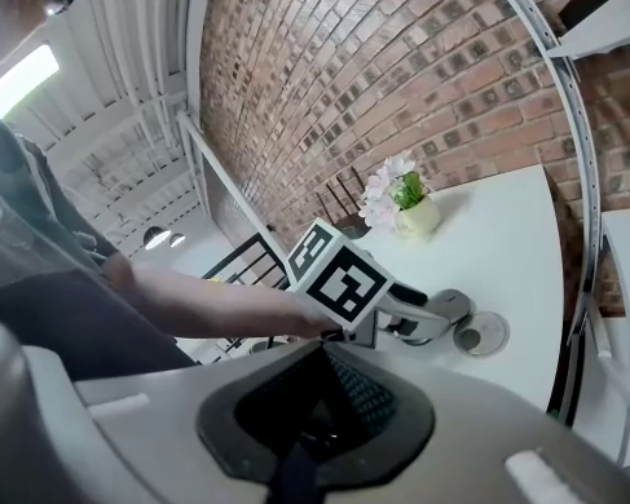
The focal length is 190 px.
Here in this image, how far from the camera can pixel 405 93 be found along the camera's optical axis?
0.463 m

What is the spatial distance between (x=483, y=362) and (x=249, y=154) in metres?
1.757

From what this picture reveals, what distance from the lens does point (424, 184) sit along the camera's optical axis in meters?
0.393

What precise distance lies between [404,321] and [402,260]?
0.862 ft

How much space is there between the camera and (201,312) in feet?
0.684

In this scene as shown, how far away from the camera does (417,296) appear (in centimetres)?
25.2

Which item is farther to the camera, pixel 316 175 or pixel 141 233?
pixel 141 233

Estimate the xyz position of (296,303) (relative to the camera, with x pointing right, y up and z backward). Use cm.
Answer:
(-1.9, -5.2, -19.6)

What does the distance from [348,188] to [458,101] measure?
2.013 ft

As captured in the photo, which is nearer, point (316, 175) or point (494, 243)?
point (494, 243)

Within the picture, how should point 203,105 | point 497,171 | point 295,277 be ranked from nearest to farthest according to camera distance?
1. point 295,277
2. point 497,171
3. point 203,105

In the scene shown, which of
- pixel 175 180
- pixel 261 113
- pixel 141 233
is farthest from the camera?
pixel 141 233

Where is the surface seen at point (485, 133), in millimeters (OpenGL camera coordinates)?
(469, 325, -376)

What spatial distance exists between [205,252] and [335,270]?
15.502 ft

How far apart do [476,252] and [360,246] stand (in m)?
0.387

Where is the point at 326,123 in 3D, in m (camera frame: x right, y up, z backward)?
(0.047, 0.565, -0.762)

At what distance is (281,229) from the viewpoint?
79.89 inches

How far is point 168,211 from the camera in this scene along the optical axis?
3.780 metres

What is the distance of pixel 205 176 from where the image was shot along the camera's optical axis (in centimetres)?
308.8

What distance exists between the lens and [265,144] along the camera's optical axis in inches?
47.37

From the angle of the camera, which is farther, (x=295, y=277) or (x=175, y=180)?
(x=175, y=180)

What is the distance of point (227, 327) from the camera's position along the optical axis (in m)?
0.208

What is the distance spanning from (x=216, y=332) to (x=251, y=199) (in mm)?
2135
